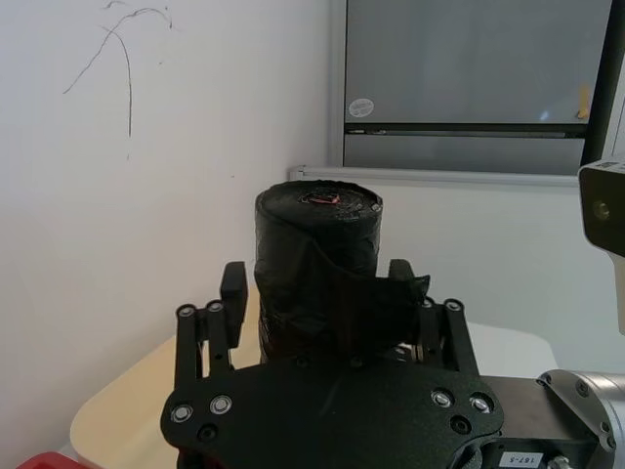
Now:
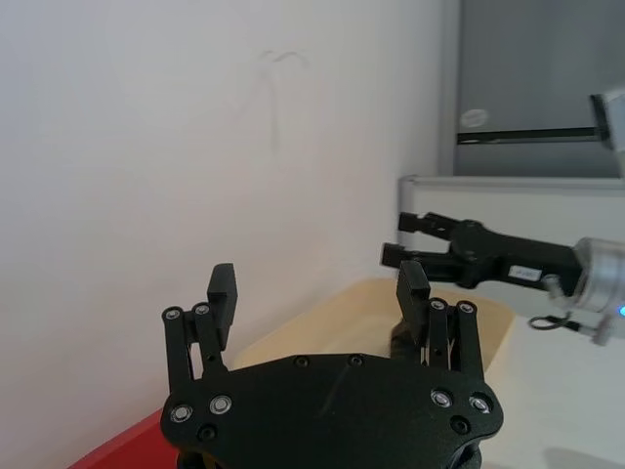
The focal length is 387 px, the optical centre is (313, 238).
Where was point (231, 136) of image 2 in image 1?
[66, 110]
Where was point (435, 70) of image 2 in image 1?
[322, 55]
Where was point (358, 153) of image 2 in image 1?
[242, 140]
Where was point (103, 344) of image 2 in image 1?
out of view
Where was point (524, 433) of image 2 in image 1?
hidden
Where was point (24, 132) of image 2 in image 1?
out of view
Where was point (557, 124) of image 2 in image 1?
[436, 118]
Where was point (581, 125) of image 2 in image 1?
[456, 121]
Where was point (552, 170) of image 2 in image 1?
[432, 163]
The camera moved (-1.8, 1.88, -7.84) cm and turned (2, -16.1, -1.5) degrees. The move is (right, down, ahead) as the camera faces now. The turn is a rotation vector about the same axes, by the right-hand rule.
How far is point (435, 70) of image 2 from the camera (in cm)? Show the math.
In image 1: (322, 55)
Lens distortion: small
Corrected for the turn = (322, 55) rotated by (-2, 16.1, 1.5) degrees = (438, 65)
Disparity in y = 65 − 70 = -5 px, too small to triangulate
Depth ≈ 101.2 cm
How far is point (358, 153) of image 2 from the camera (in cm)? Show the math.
In image 1: (242, 140)
Lens distortion: small
Corrected for the turn = (242, 140) rotated by (-2, 16.1, 1.5) degrees = (354, 155)
Disparity in x = 354 − 358 = -4 px, too small to triangulate
Depth ≈ 76.4 cm
